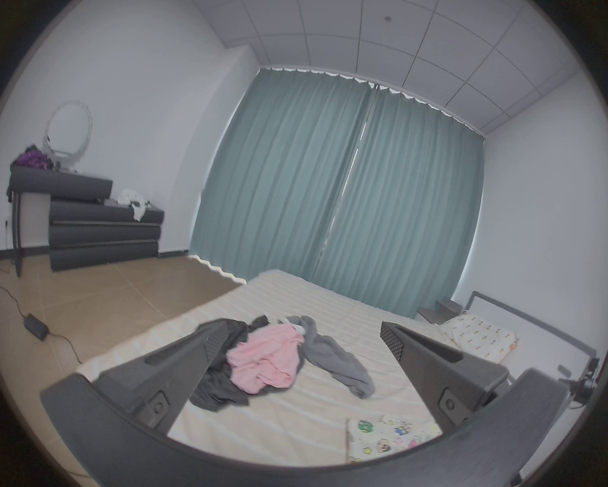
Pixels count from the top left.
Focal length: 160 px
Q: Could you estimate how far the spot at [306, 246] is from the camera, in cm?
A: 170.0 centimeters
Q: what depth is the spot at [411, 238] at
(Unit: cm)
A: 152.4 centimeters
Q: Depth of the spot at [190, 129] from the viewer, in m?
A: 1.331 meters
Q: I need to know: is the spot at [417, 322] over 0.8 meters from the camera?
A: Yes
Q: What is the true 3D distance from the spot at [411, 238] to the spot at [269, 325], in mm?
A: 1632 millimeters
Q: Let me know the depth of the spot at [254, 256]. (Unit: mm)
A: 1805 millimeters
